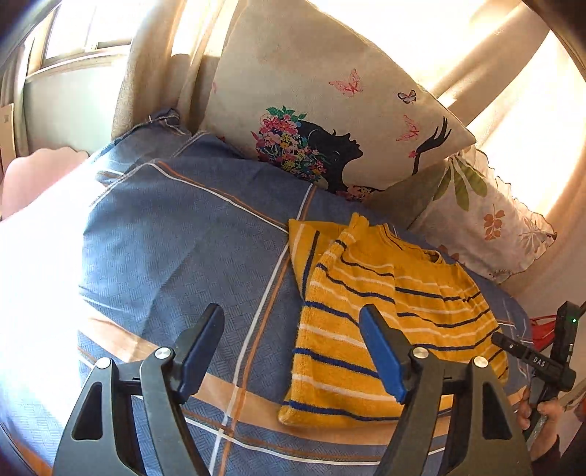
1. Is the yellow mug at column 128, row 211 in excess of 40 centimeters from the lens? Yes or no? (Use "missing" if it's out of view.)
missing
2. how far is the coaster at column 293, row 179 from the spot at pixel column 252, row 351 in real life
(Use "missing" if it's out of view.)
missing
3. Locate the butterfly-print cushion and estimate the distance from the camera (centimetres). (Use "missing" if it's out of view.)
column 329, row 110, 24.2 centimeters
